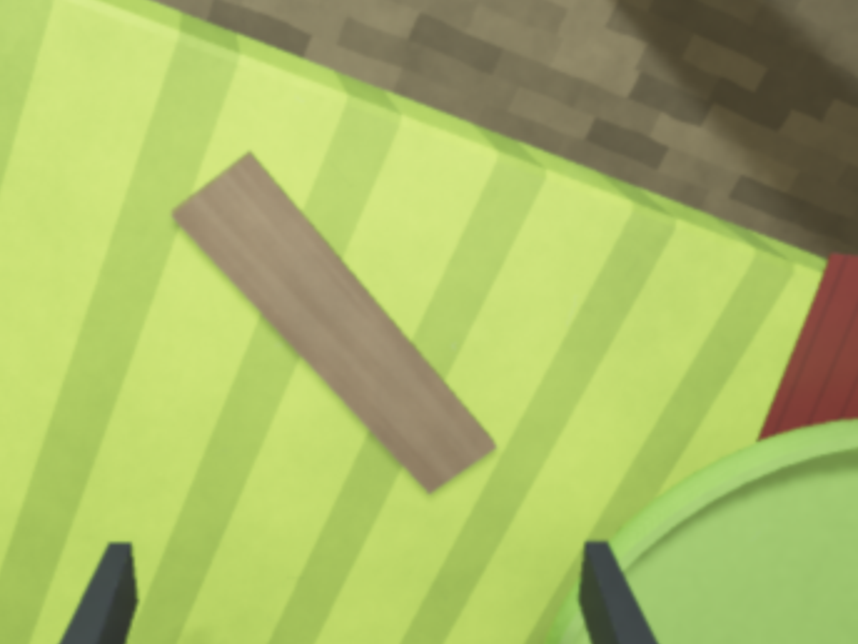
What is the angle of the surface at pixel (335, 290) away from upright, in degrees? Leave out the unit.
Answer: 90
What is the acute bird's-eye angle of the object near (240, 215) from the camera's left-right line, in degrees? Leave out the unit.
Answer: 56
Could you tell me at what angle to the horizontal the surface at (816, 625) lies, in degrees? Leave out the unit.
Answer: 0
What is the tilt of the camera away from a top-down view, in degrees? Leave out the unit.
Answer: 31
